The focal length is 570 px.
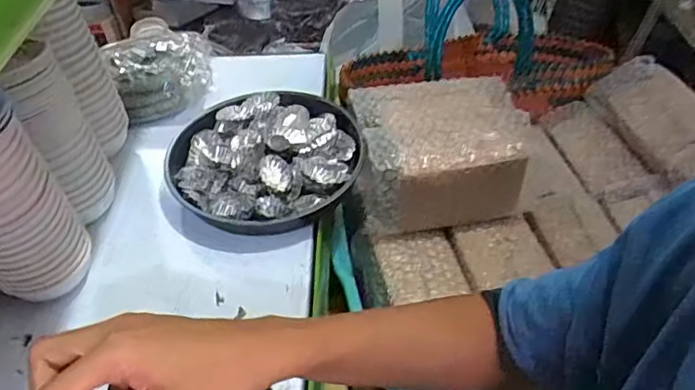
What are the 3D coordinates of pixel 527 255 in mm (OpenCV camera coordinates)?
(185, 63, 591)

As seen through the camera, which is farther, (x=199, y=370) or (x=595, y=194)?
(x=595, y=194)

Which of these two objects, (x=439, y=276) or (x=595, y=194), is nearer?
(x=439, y=276)

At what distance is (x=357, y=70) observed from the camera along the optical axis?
2.873 ft

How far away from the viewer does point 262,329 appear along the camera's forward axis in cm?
33.8

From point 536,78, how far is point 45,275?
646mm

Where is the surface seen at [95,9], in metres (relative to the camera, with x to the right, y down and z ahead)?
(-1.035, -0.760, 2.287)

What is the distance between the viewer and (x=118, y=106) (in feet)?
2.145

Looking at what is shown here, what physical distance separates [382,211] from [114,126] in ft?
1.043

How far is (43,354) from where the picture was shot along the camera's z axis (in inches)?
12.03

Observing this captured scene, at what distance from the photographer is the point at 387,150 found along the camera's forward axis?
569 millimetres

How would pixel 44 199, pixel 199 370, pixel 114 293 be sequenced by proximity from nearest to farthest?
pixel 199 370
pixel 44 199
pixel 114 293

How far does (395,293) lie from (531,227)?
0.573 ft

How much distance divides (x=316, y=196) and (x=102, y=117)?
0.249 meters

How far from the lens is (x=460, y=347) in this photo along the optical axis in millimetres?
420

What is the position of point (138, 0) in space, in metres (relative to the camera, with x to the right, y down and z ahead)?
(-0.867, -0.809, 2.326)

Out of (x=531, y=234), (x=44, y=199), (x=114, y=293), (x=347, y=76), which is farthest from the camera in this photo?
(x=347, y=76)

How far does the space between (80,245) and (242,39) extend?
1745 millimetres

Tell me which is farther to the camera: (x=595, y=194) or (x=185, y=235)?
(x=595, y=194)

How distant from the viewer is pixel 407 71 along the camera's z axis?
917 mm

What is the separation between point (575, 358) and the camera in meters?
0.375

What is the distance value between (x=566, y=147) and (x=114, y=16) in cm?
215.7

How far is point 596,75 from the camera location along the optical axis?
79.0 cm
